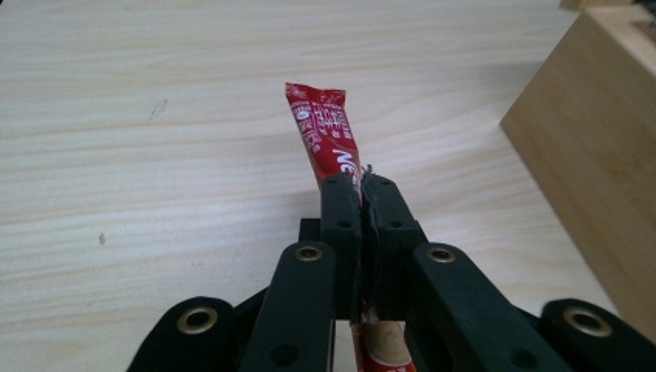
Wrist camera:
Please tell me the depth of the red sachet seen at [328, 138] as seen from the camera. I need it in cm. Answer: 11.5
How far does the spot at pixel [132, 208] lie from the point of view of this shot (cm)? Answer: 15.9
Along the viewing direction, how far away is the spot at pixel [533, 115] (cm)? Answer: 18.2
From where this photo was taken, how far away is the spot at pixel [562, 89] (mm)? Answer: 162
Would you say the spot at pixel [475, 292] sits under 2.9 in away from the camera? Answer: Yes.
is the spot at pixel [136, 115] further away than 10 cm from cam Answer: Yes.
